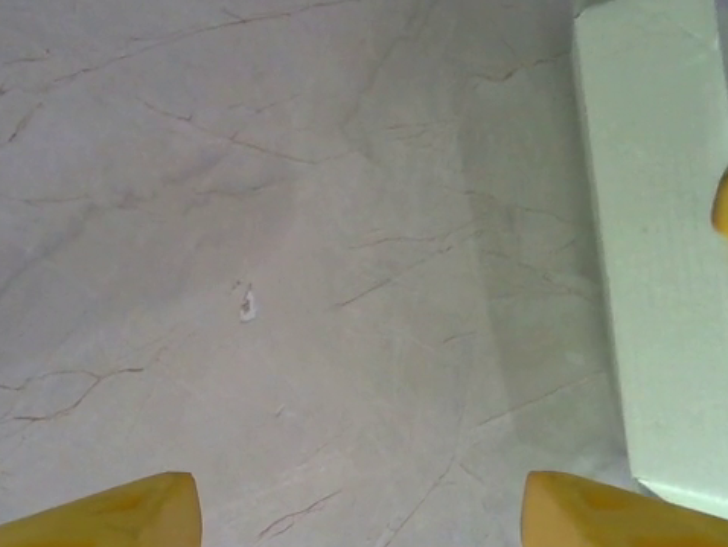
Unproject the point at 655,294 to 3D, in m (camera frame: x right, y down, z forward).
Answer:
(0.083, 0.006, 0.171)

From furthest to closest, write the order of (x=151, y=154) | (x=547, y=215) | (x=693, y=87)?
(x=547, y=215) > (x=151, y=154) > (x=693, y=87)

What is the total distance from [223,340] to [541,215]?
0.159 meters

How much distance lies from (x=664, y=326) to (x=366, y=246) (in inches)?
3.91

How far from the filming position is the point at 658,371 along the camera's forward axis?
0.174m

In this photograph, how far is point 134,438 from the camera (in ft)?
0.546

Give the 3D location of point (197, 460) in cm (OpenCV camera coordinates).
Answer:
(-5.0, 5.6, 17.6)

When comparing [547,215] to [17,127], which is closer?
[17,127]

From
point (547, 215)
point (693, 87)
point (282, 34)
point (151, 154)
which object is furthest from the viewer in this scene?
point (547, 215)

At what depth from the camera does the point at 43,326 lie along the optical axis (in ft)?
0.508

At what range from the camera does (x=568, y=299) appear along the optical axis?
0.916 ft

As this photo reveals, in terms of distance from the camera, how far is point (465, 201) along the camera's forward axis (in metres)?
0.245

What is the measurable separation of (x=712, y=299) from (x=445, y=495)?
12.2 cm

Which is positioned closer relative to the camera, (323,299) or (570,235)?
(323,299)

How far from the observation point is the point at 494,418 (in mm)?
247

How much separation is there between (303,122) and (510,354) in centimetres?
13.0

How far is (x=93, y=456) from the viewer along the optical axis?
160 millimetres

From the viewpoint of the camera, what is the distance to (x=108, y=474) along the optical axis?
0.531 ft

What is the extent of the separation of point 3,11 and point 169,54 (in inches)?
1.71

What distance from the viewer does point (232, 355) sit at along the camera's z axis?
184 millimetres

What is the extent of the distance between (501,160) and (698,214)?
11.0cm

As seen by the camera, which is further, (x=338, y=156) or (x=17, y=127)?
(x=338, y=156)

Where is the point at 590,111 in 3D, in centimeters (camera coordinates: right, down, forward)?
(6.6, -4.7, 17.6)
